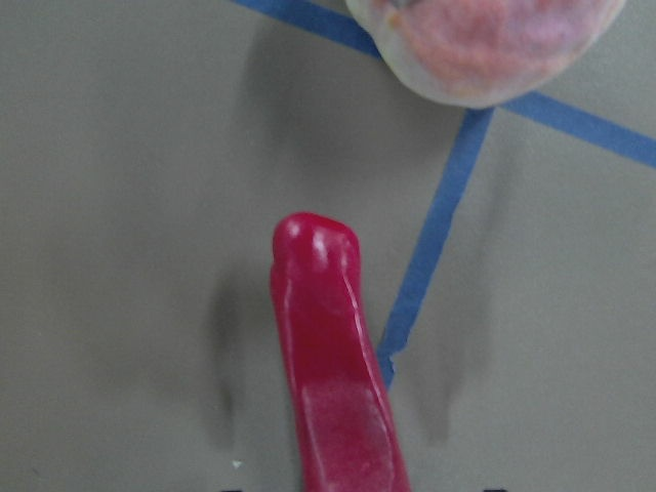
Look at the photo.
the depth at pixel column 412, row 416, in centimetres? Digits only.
17.7
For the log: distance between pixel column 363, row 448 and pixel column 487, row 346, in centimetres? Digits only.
6.5
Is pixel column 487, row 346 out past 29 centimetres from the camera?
No.
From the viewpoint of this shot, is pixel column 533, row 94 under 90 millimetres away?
No.
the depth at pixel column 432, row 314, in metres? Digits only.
0.175
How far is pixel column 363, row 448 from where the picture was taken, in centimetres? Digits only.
13.8
